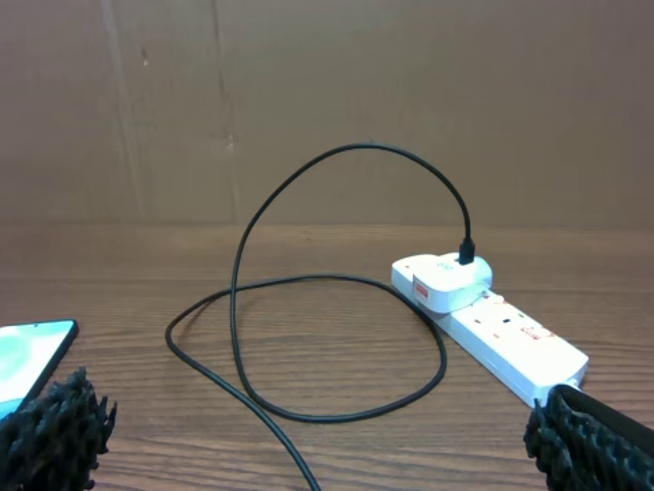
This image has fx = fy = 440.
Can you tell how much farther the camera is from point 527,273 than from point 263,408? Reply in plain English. The difference in camera distance, point 527,273 minus point 263,408, is 16.2 centimetres.
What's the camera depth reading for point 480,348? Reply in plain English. Along the camera's viewing axis, point 480,348 is 36.0 centimetres out.
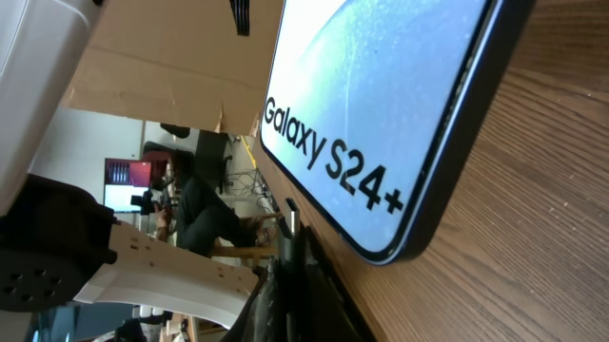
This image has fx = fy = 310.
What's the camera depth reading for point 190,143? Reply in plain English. Along the camera's viewing axis, point 190,143 is 369.4 centimetres out.
